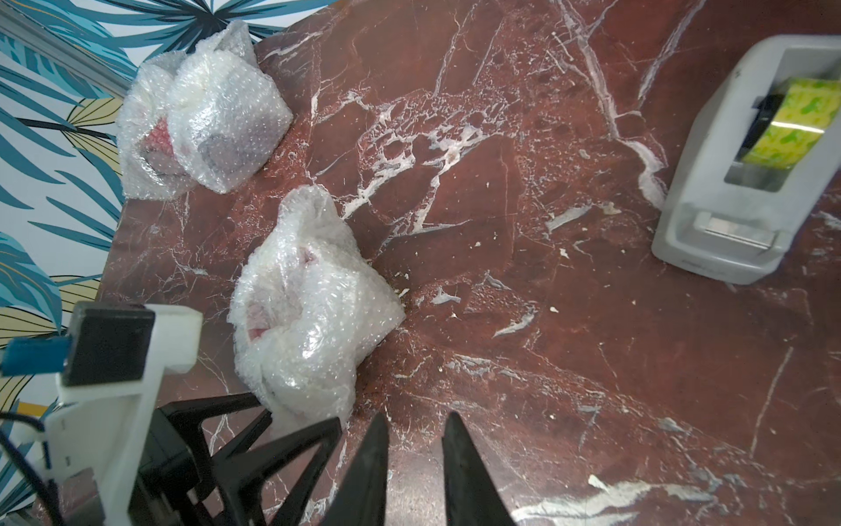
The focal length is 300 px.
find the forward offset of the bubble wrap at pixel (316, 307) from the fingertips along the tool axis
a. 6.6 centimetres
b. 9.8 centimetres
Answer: b
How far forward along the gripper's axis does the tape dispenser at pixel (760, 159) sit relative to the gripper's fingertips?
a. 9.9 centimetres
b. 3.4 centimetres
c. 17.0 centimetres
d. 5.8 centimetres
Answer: a
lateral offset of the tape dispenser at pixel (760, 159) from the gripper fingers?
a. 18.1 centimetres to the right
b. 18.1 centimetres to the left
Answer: a
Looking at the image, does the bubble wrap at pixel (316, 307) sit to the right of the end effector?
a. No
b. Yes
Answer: a
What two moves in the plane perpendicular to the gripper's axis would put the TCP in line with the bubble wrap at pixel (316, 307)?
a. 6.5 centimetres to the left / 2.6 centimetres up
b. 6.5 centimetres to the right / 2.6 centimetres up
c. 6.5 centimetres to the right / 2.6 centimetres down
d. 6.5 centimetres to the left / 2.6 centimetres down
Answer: d
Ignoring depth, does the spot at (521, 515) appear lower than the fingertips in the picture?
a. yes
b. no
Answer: a
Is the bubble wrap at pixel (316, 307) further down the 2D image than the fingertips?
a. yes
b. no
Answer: b
